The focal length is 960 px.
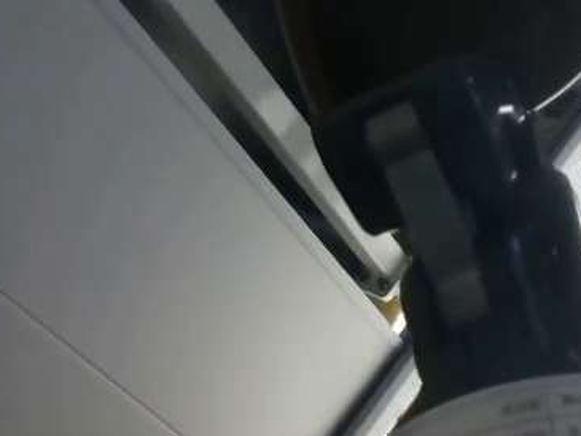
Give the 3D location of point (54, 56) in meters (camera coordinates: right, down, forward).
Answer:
(-0.326, -0.225, 1.389)

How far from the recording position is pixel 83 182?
1.451 m

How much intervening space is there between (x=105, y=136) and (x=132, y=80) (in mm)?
92

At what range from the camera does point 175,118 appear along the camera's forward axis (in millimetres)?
1518

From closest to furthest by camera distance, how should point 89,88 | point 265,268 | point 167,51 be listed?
1. point 89,88
2. point 265,268
3. point 167,51

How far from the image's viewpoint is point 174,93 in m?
1.506

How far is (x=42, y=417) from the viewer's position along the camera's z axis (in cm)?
148.7

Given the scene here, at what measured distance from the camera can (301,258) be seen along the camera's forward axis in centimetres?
171.2

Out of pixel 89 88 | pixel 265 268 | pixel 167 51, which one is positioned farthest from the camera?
pixel 167 51

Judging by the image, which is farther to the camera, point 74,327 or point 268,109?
point 268,109

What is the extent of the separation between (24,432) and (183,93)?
56.1 centimetres

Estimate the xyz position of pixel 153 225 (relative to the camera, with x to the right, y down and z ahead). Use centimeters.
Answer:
(-21.3, 1.1, 153.3)

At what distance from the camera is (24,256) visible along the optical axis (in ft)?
4.663

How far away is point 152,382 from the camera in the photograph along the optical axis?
1.587 m

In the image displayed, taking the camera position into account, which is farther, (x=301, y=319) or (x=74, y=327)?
(x=301, y=319)

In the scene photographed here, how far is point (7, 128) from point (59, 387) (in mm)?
401

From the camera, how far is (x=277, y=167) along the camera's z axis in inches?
86.50

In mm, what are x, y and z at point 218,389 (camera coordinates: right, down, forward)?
(-122, 293, 1664)

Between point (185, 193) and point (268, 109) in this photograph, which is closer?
point (185, 193)

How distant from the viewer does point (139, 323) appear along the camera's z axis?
155.3cm

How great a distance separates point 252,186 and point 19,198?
38.7 cm

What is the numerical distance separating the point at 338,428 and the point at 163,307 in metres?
0.481

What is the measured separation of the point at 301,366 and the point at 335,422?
15.6 centimetres
